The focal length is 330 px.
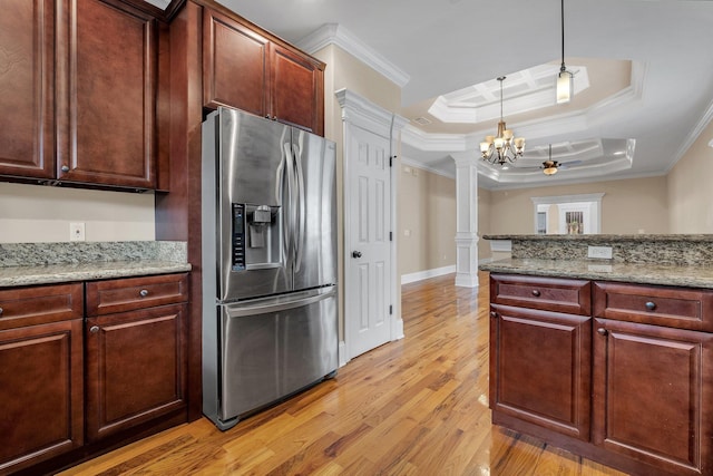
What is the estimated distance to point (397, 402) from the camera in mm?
2146

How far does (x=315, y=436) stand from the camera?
5.90 ft

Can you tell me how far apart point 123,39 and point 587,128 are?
596 centimetres

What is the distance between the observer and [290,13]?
8.22 feet

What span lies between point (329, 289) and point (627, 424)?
1756mm

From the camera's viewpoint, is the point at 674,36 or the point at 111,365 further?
the point at 674,36

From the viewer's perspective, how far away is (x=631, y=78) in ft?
13.0

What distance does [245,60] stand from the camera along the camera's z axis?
85.7 inches

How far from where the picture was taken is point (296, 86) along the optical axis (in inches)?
98.1

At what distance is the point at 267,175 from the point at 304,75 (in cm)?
104

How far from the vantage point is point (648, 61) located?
3.23 metres

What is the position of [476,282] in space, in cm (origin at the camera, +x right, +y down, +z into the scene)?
(238, 89, 655)

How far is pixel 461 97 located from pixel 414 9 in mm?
2732

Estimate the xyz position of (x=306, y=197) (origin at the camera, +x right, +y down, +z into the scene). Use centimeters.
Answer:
(-34, -27, 226)

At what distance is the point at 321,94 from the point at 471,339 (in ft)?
8.94

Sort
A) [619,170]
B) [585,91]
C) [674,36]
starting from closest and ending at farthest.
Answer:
[674,36] → [585,91] → [619,170]

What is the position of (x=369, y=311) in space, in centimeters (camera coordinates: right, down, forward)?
(12, 68, 304)

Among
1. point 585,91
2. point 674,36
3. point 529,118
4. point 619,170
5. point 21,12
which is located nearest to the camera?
point 21,12

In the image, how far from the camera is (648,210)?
29.3 ft

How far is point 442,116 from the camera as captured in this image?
5.38 m

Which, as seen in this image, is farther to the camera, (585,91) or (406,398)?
(585,91)

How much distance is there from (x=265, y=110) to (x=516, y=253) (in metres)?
1.97

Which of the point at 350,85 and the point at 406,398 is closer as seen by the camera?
the point at 406,398
